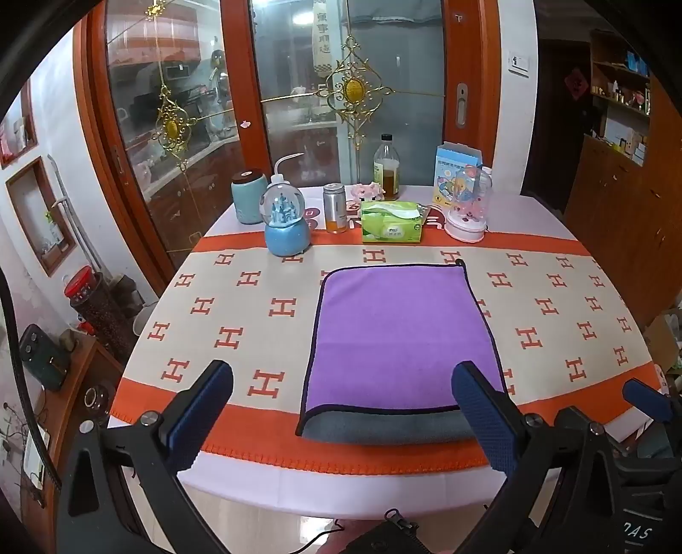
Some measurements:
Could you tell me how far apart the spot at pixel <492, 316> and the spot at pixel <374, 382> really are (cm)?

Somewhere around 24.9 centimeters.

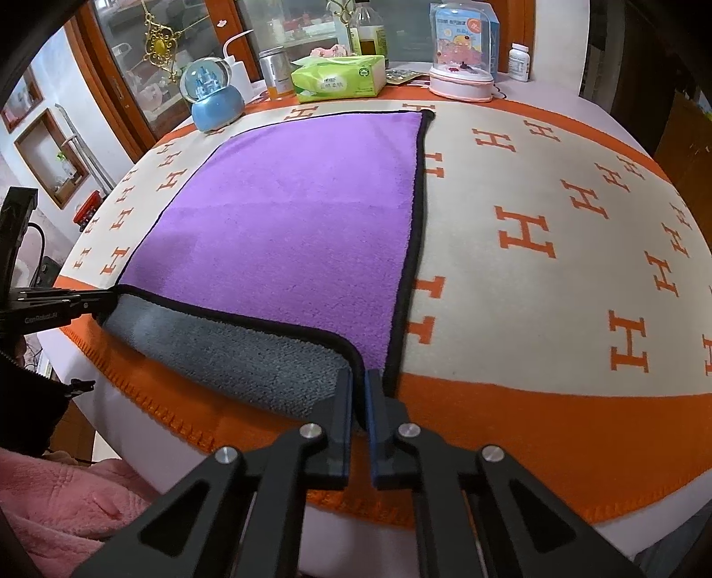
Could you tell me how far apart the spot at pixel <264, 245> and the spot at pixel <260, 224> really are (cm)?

Somewhere around 2.6 centimeters.

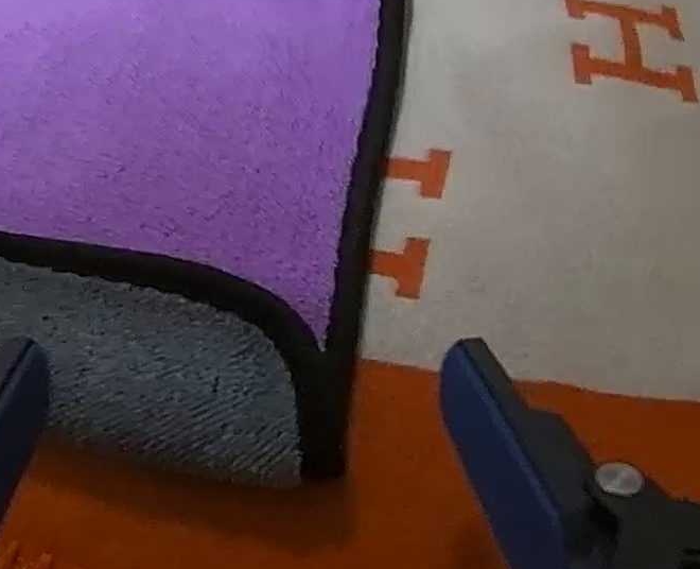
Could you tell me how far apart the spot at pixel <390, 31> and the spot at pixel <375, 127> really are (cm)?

Somewhere around 3.7 centimeters.

